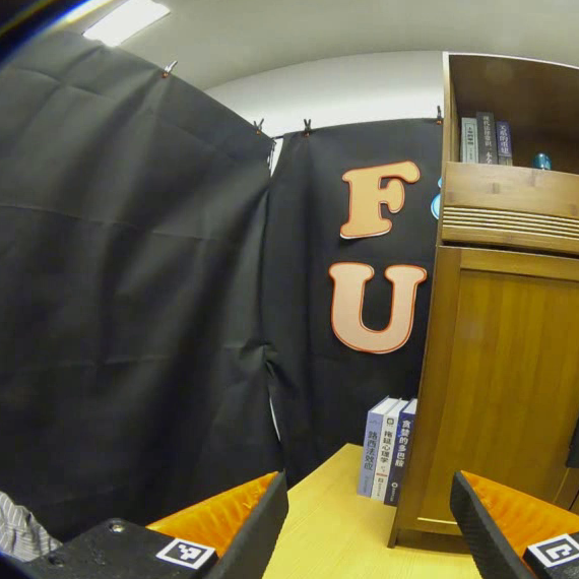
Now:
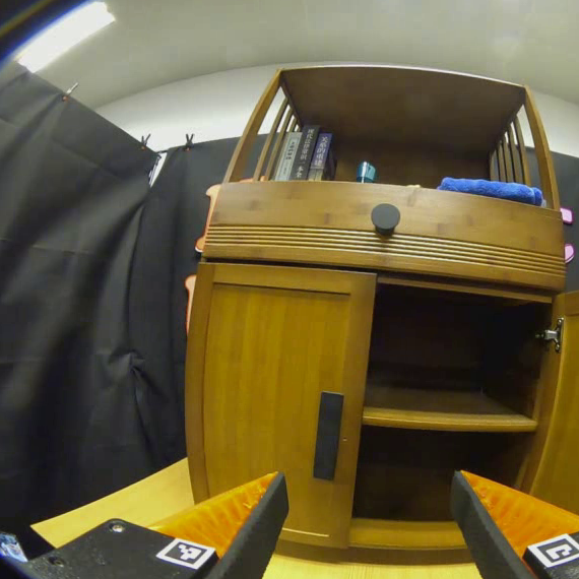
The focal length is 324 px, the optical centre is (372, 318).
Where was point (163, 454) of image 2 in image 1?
[291, 452]
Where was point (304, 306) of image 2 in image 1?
[563, 295]
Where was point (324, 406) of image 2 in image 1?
out of view
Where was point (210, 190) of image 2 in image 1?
[351, 175]
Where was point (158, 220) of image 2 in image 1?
[286, 207]
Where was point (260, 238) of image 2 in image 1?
[510, 223]
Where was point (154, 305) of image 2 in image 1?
[288, 295]
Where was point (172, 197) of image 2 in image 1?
[299, 183]
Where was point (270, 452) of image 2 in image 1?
[515, 445]
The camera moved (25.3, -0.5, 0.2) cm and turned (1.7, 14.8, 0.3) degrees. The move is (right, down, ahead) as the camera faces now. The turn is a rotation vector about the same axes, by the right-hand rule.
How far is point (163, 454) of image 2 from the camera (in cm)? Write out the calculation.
Same point in image 1: (291, 452)
Lens distortion: too large to triangulate
Estimated depth: about 103.0 cm
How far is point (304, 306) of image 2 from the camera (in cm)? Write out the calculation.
Same point in image 1: (563, 295)
Lens distortion: too large to triangulate
Estimated depth: about 45.2 cm
